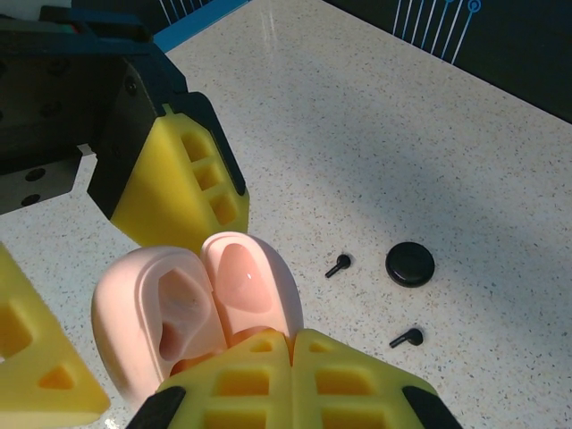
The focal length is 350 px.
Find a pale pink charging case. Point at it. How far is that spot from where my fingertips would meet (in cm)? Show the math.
Where the fingertips would meet: pixel (292, 348), depth: about 9.3 cm
Pale pink charging case: pixel (165, 313), depth: about 7.9 cm
Ahead = object depth - fingertip depth = 7.9 - 9.3 = -1.4 cm
Right of the fingertips: about -2.9 cm
Down from the fingertips: about -1.3 cm
Distance = sqrt(ahead^2 + right^2 + down^2) = sqrt((-1.4)^2 + (-2.9)^2 + (-1.3)^2) = 3.5 cm
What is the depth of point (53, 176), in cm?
12.0
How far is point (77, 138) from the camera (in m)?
0.119
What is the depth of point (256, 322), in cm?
8.6
